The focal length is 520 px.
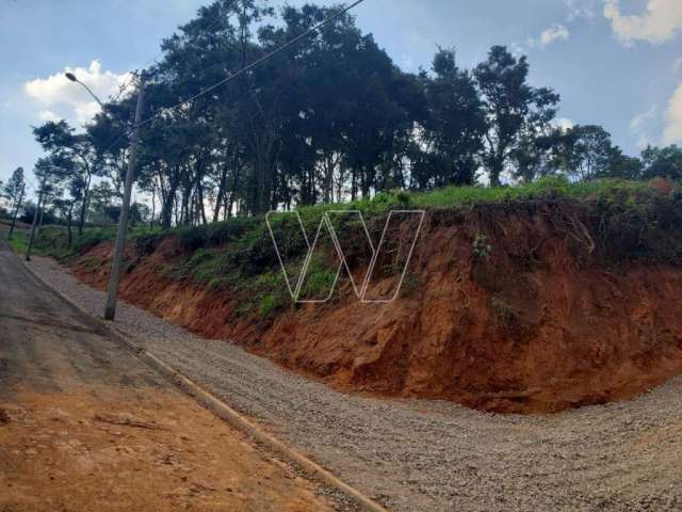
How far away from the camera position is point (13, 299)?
1617cm

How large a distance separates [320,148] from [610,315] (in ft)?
69.6

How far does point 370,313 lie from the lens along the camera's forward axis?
11422 millimetres

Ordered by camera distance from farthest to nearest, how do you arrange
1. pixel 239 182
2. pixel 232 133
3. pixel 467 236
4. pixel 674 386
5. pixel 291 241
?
pixel 239 182, pixel 232 133, pixel 291 241, pixel 467 236, pixel 674 386

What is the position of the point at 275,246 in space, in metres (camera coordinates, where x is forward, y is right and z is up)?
(16.69, -2.11, 0.29)

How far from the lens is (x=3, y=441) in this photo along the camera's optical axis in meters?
4.96

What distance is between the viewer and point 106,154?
38.6 m

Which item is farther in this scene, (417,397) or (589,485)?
(417,397)

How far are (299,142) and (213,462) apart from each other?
24337mm

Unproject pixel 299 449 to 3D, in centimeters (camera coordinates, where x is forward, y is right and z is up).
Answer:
(635, -50, -237)

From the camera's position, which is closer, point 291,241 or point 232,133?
point 291,241

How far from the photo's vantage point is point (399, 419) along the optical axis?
8258mm

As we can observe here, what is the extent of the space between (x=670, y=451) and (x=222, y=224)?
18.3 meters

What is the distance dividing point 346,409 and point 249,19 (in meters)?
22.2

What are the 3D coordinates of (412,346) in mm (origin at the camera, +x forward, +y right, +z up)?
(10242, 1423, -1781)

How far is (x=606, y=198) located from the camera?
11734mm

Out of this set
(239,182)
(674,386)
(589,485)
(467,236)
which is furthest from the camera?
(239,182)

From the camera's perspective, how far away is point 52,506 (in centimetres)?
401

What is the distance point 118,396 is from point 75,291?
16565mm

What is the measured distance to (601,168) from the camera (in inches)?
1217

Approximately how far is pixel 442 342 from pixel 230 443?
4.93 meters

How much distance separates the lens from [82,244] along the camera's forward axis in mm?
37281

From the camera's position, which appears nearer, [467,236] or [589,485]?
[589,485]
